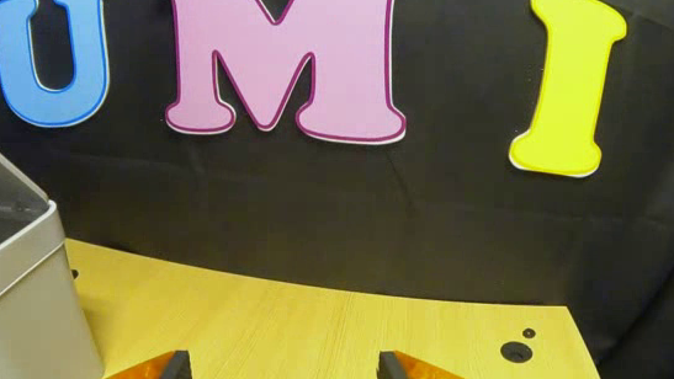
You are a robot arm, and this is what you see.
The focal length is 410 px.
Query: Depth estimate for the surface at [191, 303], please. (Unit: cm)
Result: 60.9
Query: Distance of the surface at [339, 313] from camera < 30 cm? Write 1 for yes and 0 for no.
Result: 0
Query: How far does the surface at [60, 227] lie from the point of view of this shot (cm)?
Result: 34.6
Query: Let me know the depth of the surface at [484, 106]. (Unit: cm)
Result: 48.7
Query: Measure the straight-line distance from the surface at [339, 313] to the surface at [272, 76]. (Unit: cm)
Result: 43.4
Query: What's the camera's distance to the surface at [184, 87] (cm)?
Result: 52.6
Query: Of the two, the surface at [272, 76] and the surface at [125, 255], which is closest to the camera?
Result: surface at [272, 76]
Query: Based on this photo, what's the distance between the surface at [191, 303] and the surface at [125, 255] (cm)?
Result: 23.8
